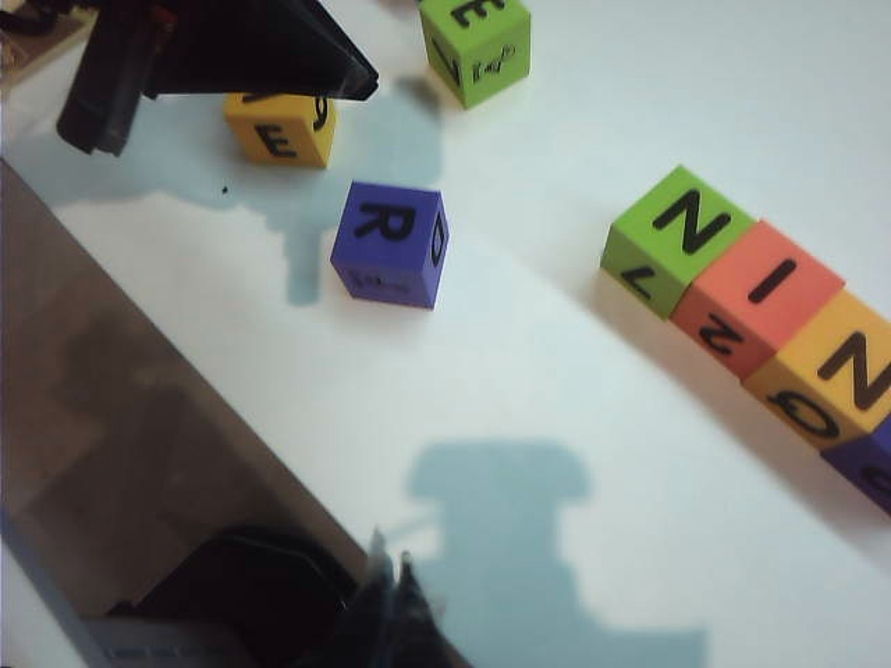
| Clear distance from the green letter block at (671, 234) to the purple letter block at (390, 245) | 0.09 m |
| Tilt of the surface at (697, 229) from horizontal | 1 deg |
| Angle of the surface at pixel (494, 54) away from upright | 2 deg |
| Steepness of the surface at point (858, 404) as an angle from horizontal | 2 deg |
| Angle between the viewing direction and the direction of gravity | 21 deg |
